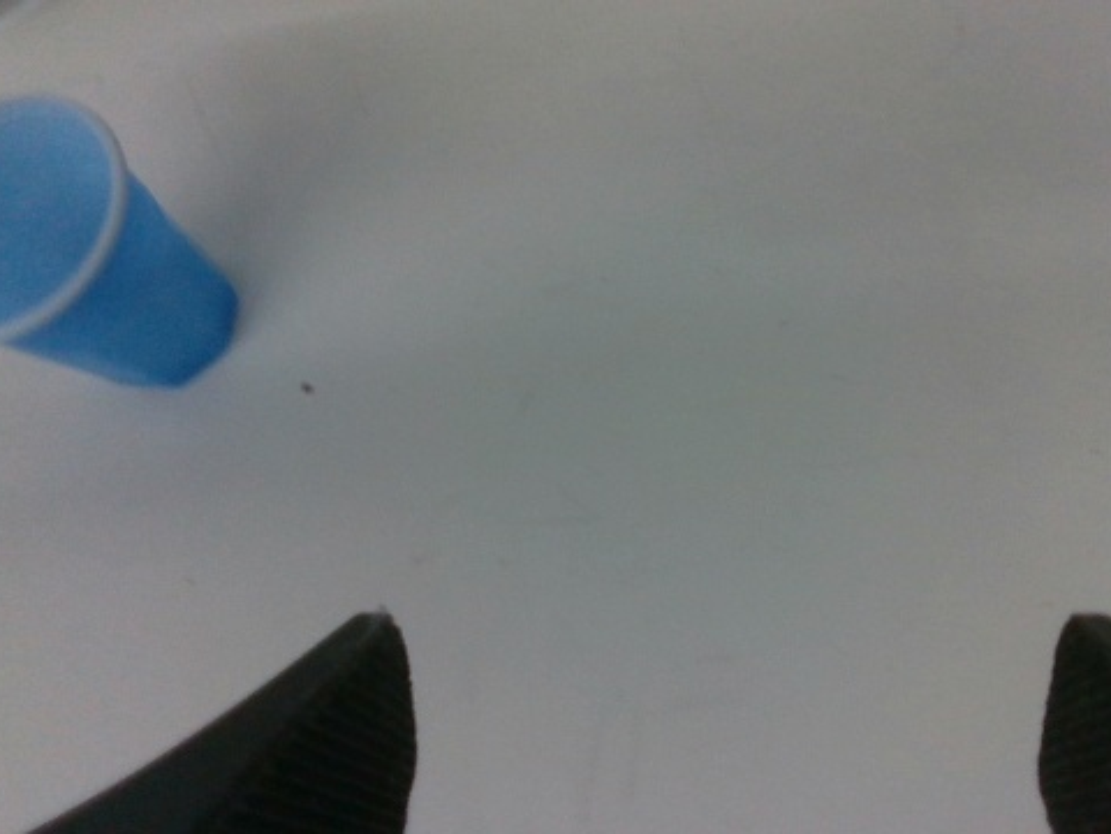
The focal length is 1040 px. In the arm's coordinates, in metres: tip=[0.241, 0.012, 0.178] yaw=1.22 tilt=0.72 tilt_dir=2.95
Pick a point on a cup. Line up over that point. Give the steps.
Cup: pixel (107, 304)
Spot straight below the gripper: (784, 772)
Gap right in the image ≈ -0.175 m
Gap up in the image ≈ 0.118 m
Image right, in the arm's axes = (cos(yaw), sin(yaw)) = (cos(1.22), sin(1.22)) = (0.344, 0.939)
Image up, in the arm's axes = (-sin(yaw), cos(yaw)) = (-0.939, 0.344)
Move = gap right · image right + gap up · image up = -0.175 · (0.344, 0.939) + 0.118 · (-0.939, 0.344) = (-0.171, -0.124) m
Target = tip + move = (0.241, 0.012) + (-0.171, -0.124) = (0.070, -0.112) m
Length of the move = √((-0.171)² + (-0.124)²) = 0.211 m
Lined up before the move (within 0.02 m)? 0.211 ≥ 0.02, so no
